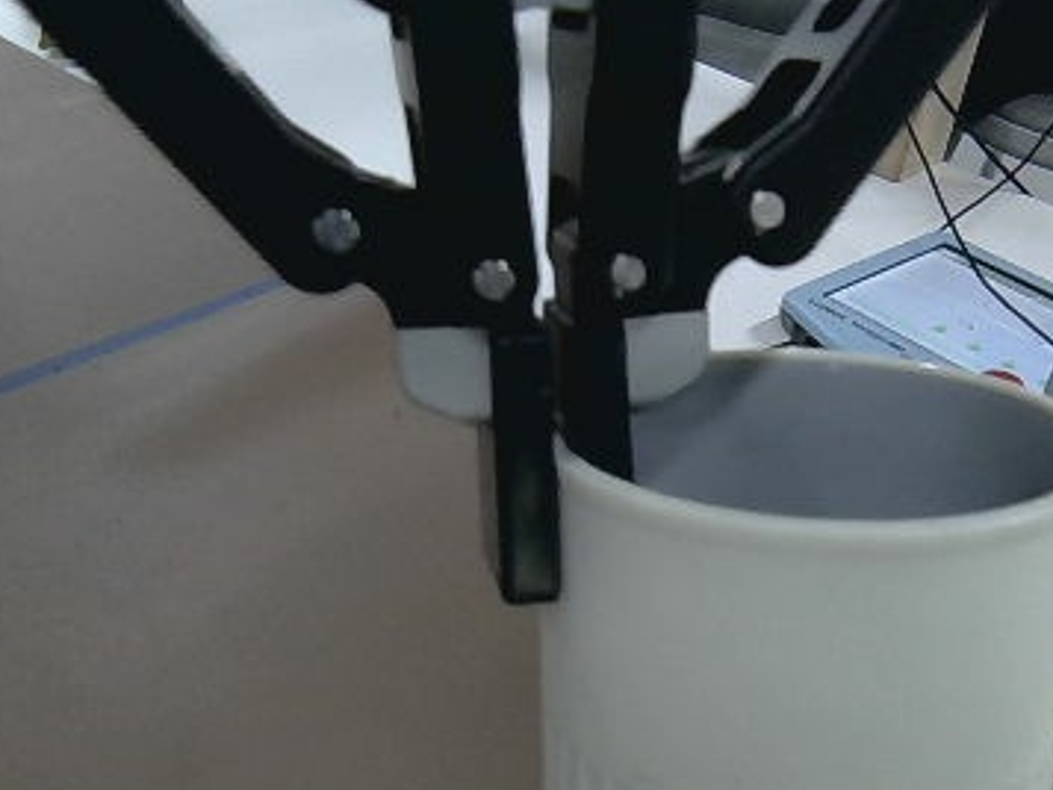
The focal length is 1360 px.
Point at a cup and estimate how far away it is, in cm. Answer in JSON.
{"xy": [812, 629], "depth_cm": 15.8}
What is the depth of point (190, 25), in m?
0.140
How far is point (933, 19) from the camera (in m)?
0.163
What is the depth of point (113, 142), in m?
0.774
